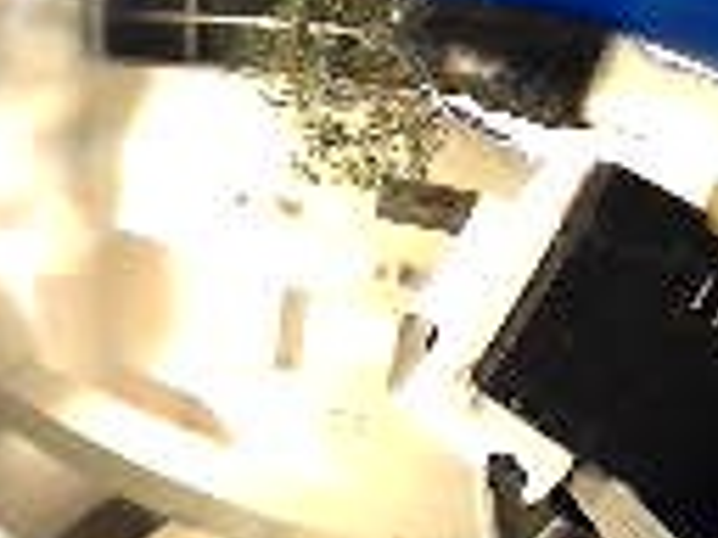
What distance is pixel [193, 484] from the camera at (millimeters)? Roughly 2921 millimeters from the viewpoint.
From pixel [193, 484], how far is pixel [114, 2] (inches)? I'd say 165 inches.
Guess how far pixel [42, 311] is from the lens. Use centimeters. 356 centimeters from the camera.
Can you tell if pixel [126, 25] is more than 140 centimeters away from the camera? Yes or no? Yes.
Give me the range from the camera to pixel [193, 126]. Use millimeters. I'd estimate 3317 millimeters.
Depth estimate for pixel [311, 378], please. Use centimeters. Somewhere near 410 centimeters.
